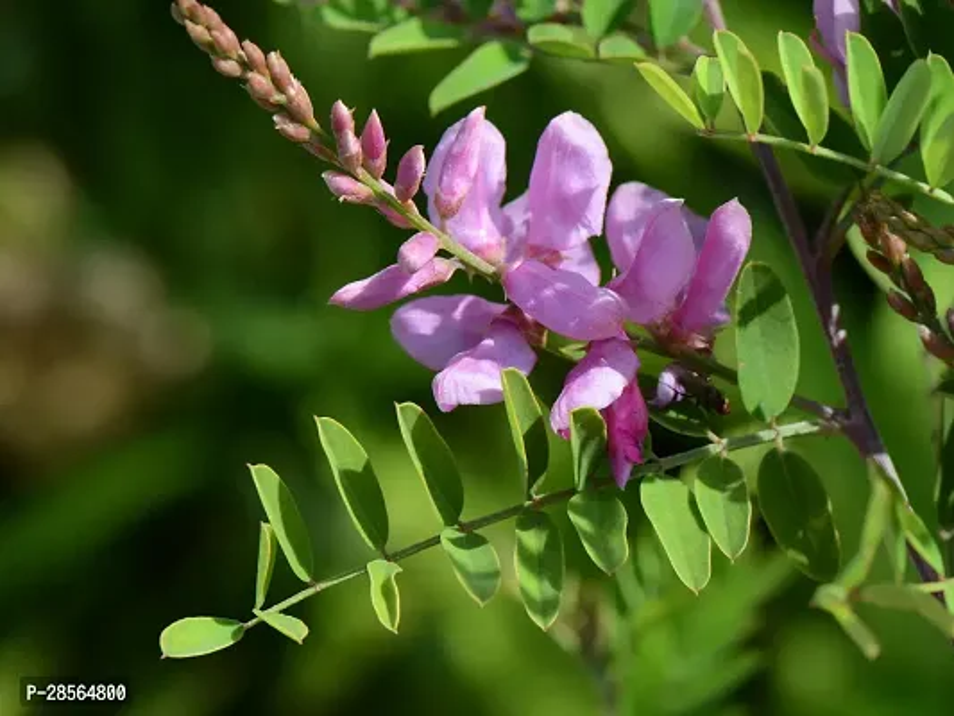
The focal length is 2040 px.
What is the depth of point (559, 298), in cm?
18.4
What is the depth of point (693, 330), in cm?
19.1
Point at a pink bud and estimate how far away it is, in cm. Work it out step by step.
Position in the image: (460, 165)
Opposite edges: (442, 217), (478, 108)
Size in the image = sqrt((478 - 442)**2 + (217 - 108)**2) = 115 px
Physical size ~ 1.0 cm
Depth = focal length * physical size / size in the image = 2040 * 1.0 / 115 = 17.7 cm
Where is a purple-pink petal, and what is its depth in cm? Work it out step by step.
Position in the image: (568, 185)
Opposite edges: (559, 249), (579, 115)
Size in the image = sqrt((579 - 559)**2 + (249 - 115)**2) = 135 px
Physical size ~ 1.3 cm
Depth = focal length * physical size / size in the image = 2040 * 1.3 / 135 = 19.6 cm
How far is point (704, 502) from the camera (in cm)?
19.0
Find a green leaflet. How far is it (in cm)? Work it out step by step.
Position in the image: (765, 342)
Opposite edges: (759, 264), (770, 419)
Size in the image = sqrt((770 - 759)**2 + (419 - 264)**2) = 155 px
Physical size ~ 1.5 cm
Depth = focal length * physical size / size in the image = 2040 * 1.5 / 155 = 19.7 cm
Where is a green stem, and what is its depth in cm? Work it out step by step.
Position in the image: (566, 496)
Opposite edges: (244, 625), (829, 426)
Size in the image = sqrt((829 - 244)**2 + (625 - 426)**2) = 618 px
Physical size ~ 5.8 cm
Depth = focal length * physical size / size in the image = 2040 * 5.8 / 618 = 19.1 cm
